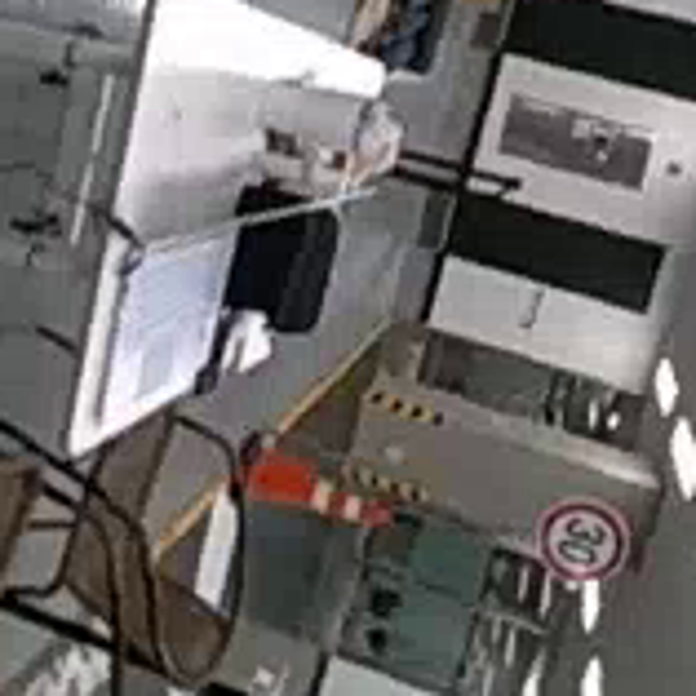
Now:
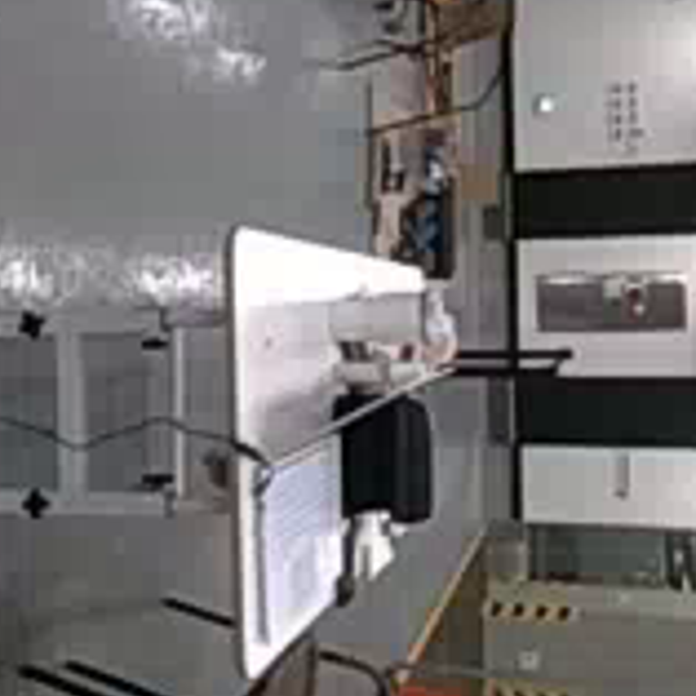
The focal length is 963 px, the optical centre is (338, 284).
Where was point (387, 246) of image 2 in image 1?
[370, 23]
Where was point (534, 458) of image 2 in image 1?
[455, 271]
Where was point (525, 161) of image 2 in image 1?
out of view
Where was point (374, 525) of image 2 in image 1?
[254, 322]
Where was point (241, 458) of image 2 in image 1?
[112, 235]
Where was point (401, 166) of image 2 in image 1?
out of view
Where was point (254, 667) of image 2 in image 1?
[80, 446]
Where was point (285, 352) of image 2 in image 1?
[195, 128]
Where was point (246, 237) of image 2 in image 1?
out of view
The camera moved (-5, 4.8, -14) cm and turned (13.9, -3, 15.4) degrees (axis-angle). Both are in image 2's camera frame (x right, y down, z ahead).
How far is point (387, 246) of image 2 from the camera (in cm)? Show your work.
Same point in image 1: (370, 23)
Lens distortion: small
With the camera's turn undone = (370, 23) rotated by (-13.9, 3, -15.4) degrees = (381, 254)
Parallax in y = 254 - 246 = 8 px, too small to triangulate
Estimated depth ≈ 502.8 cm
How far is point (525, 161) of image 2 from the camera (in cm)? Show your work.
Same point in image 1: out of view, so can't triangulate
Estimated depth ≈ 795.7 cm
